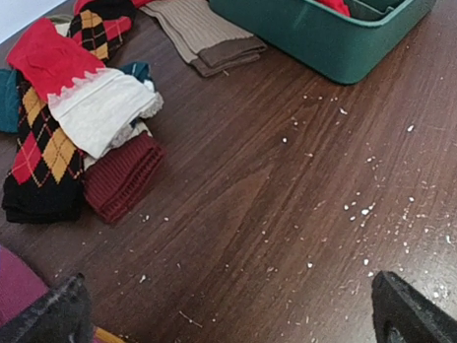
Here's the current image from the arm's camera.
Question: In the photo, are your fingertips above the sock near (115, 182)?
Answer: no

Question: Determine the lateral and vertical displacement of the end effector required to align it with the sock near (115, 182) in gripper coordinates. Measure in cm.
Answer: left 9.0 centimeters / down 5.5 centimeters

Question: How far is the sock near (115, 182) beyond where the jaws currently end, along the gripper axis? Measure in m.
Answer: approx. 0.138 meters

